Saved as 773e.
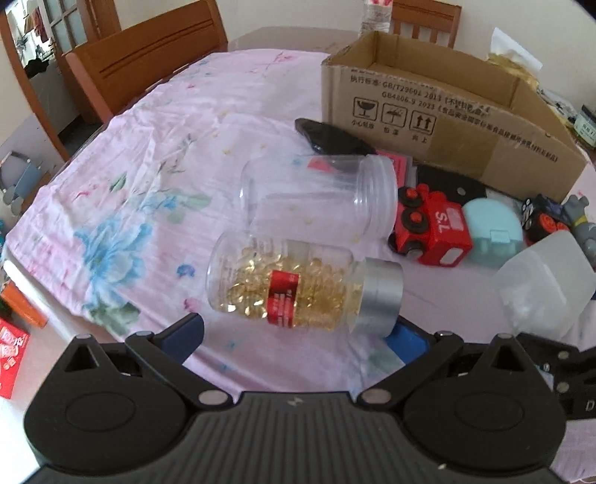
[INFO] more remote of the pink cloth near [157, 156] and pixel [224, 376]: The pink cloth near [157, 156].
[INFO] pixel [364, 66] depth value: 0.312 metres.
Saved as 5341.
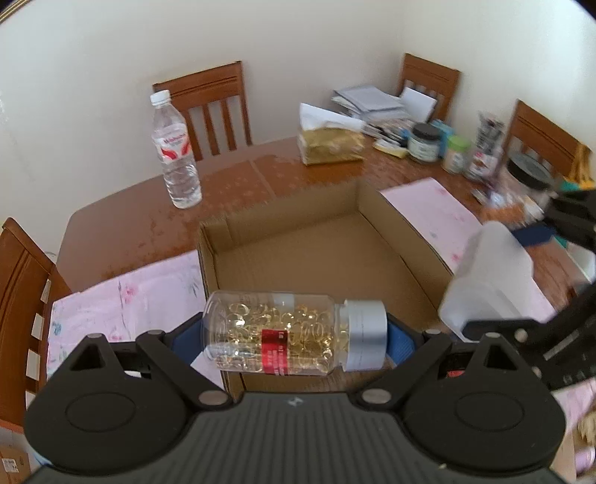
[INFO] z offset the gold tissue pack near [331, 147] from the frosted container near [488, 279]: 0.402 metres.
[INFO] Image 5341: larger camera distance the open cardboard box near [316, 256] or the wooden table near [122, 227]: The wooden table.
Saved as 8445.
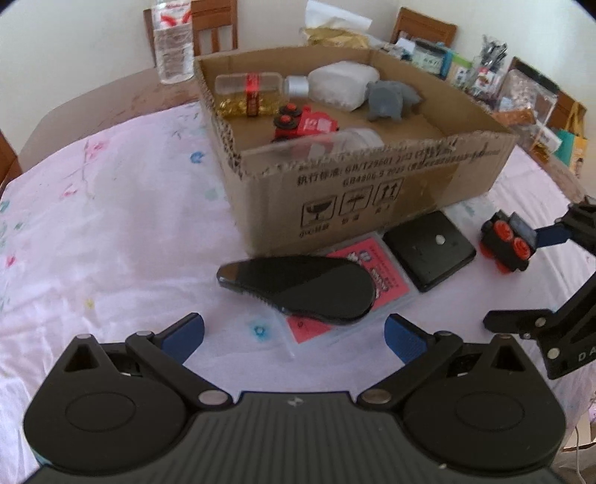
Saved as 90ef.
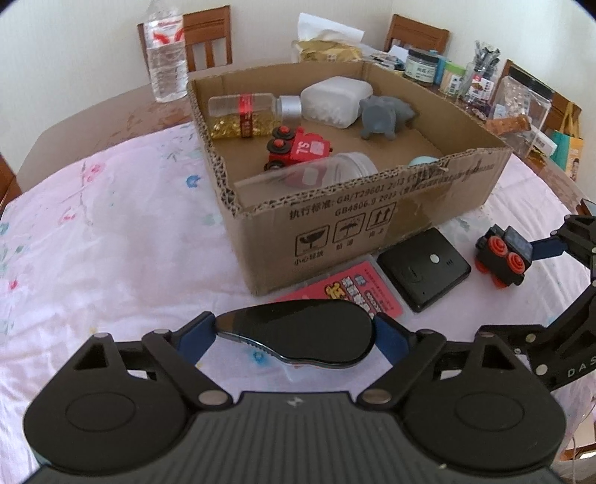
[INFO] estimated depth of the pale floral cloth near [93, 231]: 0.203 metres.
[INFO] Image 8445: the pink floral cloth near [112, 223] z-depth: 0.187 metres.
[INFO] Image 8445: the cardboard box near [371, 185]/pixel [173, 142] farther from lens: Pixel [173, 142].
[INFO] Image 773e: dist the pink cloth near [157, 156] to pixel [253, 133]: 0.099 metres.
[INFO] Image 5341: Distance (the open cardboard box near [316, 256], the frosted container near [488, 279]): 0.259 metres.
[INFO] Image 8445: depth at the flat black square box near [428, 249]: 0.182 metres.
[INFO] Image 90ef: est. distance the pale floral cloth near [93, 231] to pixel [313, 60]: 0.486 metres.
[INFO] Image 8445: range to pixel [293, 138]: 0.195 metres.
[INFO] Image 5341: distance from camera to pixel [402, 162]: 0.569 metres.
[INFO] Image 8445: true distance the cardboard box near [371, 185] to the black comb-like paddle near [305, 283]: 0.065 metres.
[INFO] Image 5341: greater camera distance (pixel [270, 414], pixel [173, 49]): Pixel [173, 49].
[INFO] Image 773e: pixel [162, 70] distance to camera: 0.446 metres.
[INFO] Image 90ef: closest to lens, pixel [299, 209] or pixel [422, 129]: Pixel [299, 209].
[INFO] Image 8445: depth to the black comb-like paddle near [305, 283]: 0.146 metres.
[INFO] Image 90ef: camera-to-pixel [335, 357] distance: 0.124 metres.
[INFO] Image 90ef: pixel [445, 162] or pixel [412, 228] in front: Pixel [445, 162].
